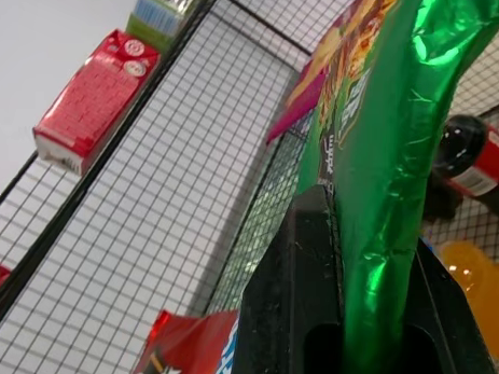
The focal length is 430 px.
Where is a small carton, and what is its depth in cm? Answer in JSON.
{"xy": [72, 133], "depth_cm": 28.9}
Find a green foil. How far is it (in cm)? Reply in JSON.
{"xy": [443, 33], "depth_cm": 5.8}
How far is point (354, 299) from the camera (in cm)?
5.9
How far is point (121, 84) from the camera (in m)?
0.32
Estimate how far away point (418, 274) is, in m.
0.07
